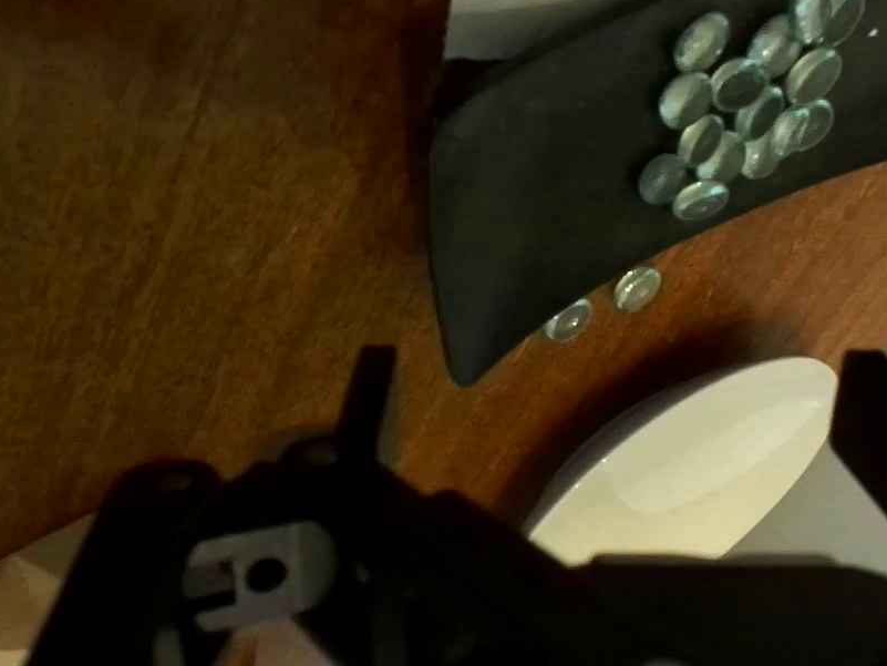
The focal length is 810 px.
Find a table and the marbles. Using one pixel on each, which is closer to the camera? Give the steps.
Table: at (78, 175), depth ≈ 18.4 cm
Marbles: at (740, 83), depth ≈ 25.1 cm
Comparison: 18.4 < 25.1
Closer: table
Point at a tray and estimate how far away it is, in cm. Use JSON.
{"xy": [559, 180], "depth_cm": 24.1}
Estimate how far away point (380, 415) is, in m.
0.128
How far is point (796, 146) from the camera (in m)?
0.283
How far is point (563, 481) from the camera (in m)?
0.356
